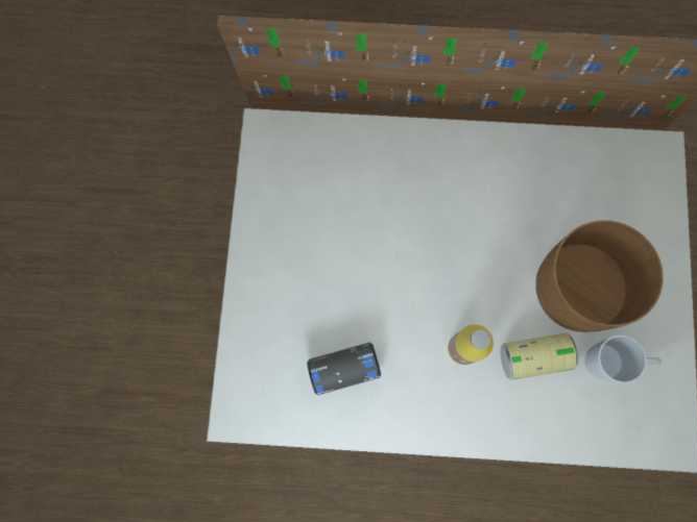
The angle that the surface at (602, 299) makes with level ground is 0 deg.
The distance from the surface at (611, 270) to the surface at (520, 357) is 10.5 inches.
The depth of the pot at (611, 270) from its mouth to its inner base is 5.3 inches.
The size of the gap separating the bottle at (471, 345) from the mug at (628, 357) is 7.3 inches.
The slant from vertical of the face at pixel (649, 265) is 1 deg.
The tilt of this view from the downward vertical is 13 deg.
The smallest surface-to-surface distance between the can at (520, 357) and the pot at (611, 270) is 0.5 inches.
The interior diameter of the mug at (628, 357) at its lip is 3.0 inches.
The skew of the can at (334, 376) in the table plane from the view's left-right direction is 15 deg.
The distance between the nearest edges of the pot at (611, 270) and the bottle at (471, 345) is 5.2 inches.
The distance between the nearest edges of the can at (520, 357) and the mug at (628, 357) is 1.0 inches.
